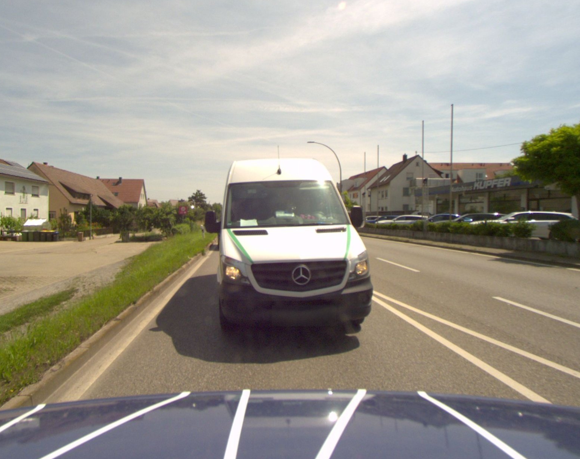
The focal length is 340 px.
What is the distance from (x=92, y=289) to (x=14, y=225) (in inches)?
1271

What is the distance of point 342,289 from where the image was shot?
3968 millimetres

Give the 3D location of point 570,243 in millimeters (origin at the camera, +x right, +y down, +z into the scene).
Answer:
(8551, 388, 11890)

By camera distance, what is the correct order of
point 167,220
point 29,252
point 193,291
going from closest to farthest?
point 193,291
point 29,252
point 167,220

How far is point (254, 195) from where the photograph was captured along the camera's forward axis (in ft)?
17.3

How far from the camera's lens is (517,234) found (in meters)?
14.1

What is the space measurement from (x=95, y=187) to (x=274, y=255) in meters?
69.3

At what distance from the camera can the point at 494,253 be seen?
554 inches

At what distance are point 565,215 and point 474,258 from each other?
8238 mm

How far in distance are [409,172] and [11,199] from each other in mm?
56978

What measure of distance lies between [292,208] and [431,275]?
5.15 meters

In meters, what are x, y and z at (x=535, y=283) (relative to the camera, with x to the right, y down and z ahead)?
(5.51, 1.21, 8.70)

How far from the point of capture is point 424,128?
22044 mm

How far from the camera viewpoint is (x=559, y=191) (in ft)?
42.0

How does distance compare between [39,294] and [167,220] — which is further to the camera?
[167,220]

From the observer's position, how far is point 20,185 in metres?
34.5

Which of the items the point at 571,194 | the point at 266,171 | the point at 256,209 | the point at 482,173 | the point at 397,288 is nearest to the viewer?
the point at 266,171

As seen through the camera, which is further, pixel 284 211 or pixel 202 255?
pixel 202 255

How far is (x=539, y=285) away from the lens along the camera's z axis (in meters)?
8.46

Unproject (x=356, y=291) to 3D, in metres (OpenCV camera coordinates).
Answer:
(0.73, 0.71, 4.14)

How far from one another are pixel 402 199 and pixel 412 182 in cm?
329

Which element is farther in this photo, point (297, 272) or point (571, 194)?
point (571, 194)

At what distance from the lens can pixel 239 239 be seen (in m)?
4.60
